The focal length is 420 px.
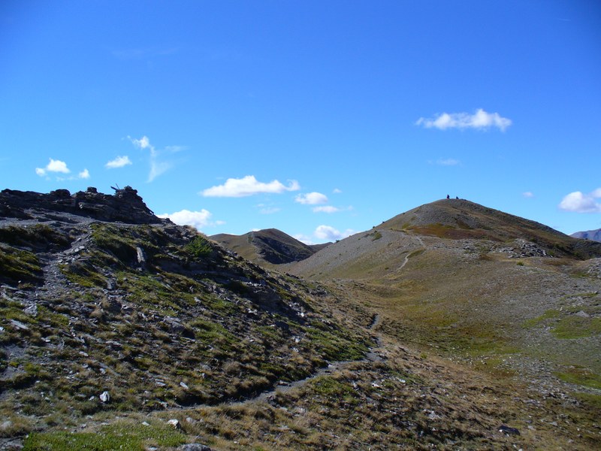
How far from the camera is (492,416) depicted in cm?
2362

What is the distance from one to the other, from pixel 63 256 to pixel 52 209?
14.5 m

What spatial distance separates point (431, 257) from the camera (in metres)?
78.5

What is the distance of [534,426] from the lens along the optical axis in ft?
75.0

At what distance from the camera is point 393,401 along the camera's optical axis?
21328 mm

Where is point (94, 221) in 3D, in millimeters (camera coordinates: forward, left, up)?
(35906, 17497, 351)

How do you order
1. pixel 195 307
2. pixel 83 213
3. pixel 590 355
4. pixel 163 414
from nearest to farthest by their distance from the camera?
pixel 163 414 → pixel 195 307 → pixel 590 355 → pixel 83 213

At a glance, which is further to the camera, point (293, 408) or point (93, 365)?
point (293, 408)

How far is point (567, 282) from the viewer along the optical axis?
49.9 m

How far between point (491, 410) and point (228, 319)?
16360 mm

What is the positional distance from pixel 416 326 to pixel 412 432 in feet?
98.1

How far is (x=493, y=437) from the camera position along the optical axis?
20516 mm

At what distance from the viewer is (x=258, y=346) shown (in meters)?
23.3

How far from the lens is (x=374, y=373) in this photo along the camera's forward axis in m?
25.4

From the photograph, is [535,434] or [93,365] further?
[535,434]

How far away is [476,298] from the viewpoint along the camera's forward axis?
174ft

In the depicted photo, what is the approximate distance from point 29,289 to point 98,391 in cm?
907

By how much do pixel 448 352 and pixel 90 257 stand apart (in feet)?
101

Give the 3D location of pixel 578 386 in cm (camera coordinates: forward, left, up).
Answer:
(2844, -1865, -1083)

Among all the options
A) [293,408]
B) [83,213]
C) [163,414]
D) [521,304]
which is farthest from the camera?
[521,304]

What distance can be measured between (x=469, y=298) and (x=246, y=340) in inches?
1543

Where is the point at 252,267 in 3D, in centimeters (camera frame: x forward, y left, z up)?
(4319, 487, -426)
